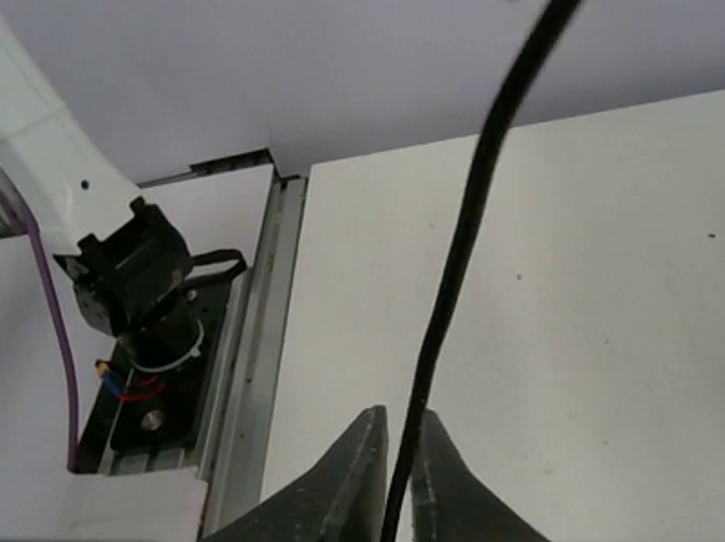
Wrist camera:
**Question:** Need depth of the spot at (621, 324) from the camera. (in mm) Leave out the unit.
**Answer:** 529

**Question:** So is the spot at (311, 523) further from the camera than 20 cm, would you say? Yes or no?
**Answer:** no

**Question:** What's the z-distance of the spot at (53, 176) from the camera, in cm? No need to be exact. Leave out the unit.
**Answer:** 50

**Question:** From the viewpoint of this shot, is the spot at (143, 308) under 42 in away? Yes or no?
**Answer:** yes

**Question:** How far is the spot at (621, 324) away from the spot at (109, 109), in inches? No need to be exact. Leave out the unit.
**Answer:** 24

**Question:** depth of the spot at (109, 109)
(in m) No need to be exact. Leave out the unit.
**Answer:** 0.85

